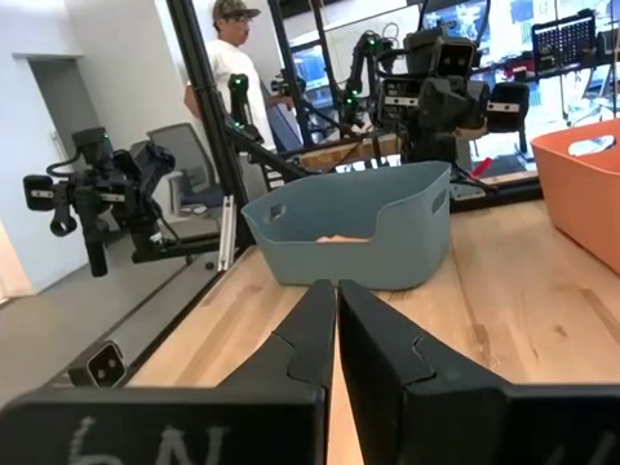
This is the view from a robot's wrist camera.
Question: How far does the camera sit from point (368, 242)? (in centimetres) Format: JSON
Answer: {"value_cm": 49.3}

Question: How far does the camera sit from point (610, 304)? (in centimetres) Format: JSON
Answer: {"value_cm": 39.7}

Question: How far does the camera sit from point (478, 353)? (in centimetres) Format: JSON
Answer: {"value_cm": 37.9}

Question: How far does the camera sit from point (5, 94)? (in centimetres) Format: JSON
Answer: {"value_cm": 379.3}

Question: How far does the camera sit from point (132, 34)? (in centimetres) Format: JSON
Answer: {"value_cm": 427.4}

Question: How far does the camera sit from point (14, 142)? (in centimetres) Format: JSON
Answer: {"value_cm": 382.3}

